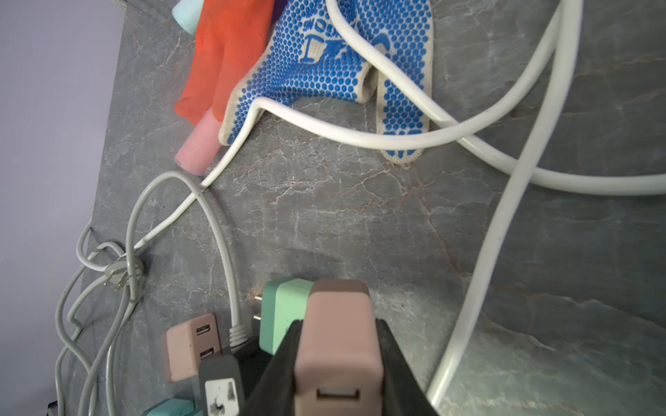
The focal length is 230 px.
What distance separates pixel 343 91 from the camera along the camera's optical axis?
0.141 m

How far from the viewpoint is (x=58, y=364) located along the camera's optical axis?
397 millimetres

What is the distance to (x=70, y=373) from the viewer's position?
1.299ft

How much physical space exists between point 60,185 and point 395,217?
582 mm

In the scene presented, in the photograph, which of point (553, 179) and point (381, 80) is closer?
point (553, 179)

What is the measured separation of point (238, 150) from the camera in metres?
0.221

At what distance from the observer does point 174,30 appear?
31.3 centimetres

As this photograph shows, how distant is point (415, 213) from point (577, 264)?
7.1 centimetres

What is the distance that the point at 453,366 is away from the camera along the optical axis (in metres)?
0.111

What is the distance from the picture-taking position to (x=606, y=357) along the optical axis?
9.4 cm

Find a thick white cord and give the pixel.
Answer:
(505, 216)

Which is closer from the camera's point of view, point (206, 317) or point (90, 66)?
point (206, 317)

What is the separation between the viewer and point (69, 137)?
1.346 ft

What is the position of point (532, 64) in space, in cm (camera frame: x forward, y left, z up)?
(10.9, -9.1, 5.9)

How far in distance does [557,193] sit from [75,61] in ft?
2.184

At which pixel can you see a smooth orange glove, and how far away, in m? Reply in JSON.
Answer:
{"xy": [223, 54], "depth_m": 0.183}

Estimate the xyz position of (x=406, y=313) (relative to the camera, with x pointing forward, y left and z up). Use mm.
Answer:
(134, -40, -61)

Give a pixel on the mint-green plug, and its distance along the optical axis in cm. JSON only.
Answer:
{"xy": [284, 313], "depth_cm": 14.3}

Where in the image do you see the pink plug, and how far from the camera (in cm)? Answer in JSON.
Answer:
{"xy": [338, 335], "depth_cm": 7.3}

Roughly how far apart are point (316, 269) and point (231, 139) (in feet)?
0.426

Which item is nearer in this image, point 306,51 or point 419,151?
point 419,151
